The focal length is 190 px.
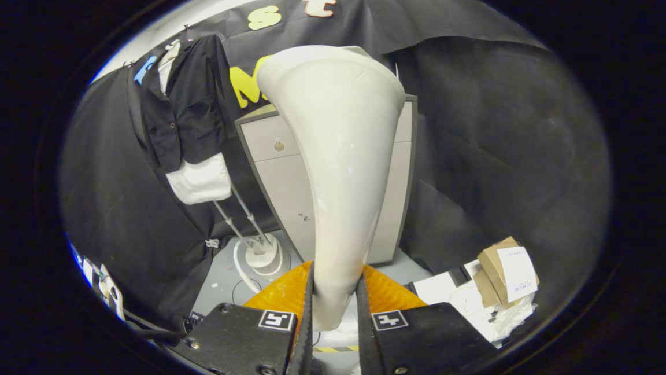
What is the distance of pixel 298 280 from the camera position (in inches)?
4.26

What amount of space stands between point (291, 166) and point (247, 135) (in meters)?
0.091

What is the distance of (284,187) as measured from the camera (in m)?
0.301

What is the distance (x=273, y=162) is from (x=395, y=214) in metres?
0.262

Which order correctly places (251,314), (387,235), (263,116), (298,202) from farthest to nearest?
(387,235)
(298,202)
(263,116)
(251,314)

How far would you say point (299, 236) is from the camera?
0.367 m

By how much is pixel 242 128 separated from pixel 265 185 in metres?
0.116

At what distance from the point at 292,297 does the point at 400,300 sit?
0.200 ft

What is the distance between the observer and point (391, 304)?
3.01 inches

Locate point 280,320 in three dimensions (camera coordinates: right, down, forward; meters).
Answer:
(-0.023, 0.065, 0.057)

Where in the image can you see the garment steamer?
(339, 153)

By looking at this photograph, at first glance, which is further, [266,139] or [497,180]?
[497,180]

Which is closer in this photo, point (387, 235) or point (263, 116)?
point (263, 116)

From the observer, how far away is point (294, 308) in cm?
7.5

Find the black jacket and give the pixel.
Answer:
(185, 109)

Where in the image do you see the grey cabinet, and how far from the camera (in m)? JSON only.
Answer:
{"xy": [275, 169], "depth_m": 0.283}

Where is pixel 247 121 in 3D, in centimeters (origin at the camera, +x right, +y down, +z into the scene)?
(-12.7, -11.2, 24.0)

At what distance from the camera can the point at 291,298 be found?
8.5 cm

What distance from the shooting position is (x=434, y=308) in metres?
0.058

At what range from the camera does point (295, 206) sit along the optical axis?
0.323 meters
